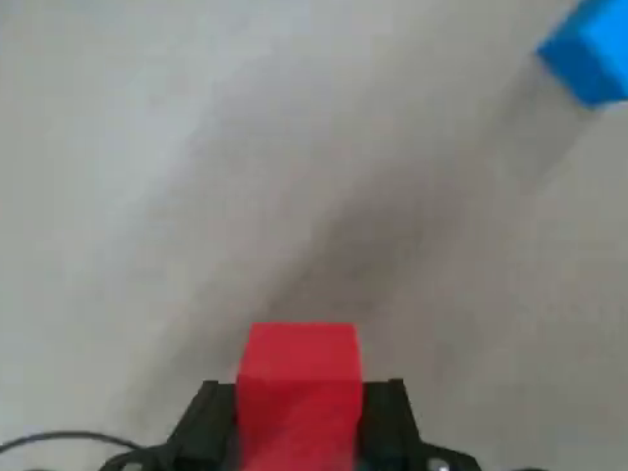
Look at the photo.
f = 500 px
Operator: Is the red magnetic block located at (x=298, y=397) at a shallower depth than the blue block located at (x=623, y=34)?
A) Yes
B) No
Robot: A)
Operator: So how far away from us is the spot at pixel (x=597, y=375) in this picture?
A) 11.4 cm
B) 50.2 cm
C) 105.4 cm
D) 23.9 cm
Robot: D)
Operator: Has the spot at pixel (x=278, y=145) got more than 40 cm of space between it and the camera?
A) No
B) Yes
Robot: A)
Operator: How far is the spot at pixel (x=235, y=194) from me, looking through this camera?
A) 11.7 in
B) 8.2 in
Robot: B)
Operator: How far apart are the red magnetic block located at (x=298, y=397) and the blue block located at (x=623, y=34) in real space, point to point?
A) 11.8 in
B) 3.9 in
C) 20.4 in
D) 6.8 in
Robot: D)
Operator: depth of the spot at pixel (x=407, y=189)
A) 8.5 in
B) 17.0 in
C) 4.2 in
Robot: A)
